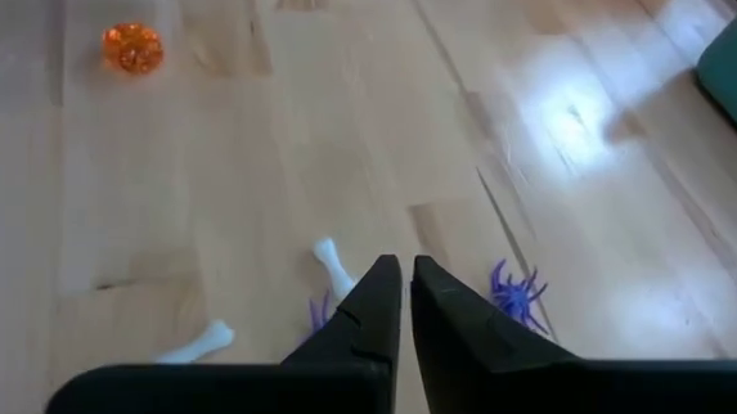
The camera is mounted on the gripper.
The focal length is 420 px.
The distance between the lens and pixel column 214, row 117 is 18cm.
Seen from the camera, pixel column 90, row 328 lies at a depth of 13cm.
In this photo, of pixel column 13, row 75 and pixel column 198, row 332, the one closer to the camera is pixel column 198, row 332.
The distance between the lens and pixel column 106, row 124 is 17cm.
